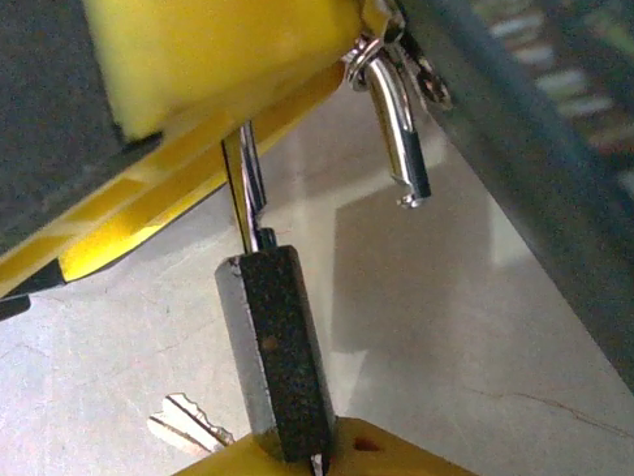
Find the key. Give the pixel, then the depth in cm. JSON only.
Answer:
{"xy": [190, 419], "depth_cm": 11.9}

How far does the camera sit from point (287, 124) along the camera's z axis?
0.09 metres

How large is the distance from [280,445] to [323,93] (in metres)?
0.06

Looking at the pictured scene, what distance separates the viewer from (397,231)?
109 mm

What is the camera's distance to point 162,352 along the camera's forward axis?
0.417ft

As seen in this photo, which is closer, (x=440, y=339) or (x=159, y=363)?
(x=440, y=339)

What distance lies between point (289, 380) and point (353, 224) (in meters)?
0.05

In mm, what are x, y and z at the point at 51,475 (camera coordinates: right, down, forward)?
(-71, 64, 133)

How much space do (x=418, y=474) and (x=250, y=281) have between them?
3.6 centimetres

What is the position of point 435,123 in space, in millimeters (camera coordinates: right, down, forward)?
(26, -25, 111)

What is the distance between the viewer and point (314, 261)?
0.380ft

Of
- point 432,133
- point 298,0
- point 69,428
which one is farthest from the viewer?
point 69,428

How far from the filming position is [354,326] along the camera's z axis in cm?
10.9

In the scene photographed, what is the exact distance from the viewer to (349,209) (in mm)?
115

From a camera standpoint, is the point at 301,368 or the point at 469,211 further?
the point at 469,211

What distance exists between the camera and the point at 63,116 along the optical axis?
0.04m

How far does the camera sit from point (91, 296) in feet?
0.46

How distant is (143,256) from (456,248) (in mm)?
81

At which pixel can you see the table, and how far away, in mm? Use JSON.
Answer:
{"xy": [461, 335], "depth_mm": 100}

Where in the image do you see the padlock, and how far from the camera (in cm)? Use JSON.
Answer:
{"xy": [279, 359], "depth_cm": 6.9}
